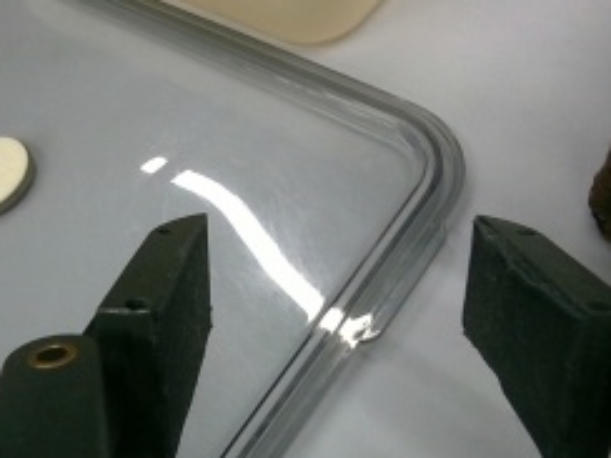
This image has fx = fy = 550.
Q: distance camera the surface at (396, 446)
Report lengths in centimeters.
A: Roughly 13.6 cm from the viewpoint.
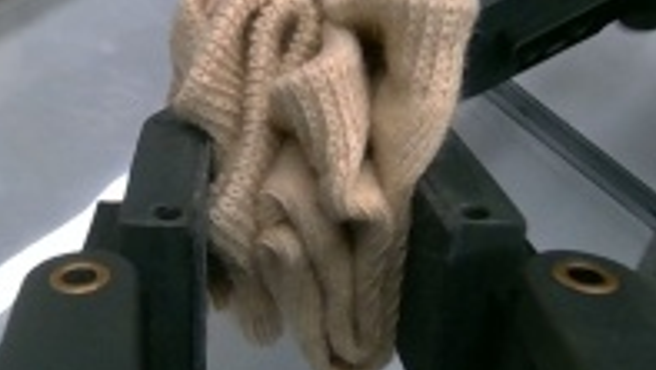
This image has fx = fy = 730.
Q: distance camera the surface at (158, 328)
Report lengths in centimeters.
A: Roughly 7.6 cm from the viewpoint.
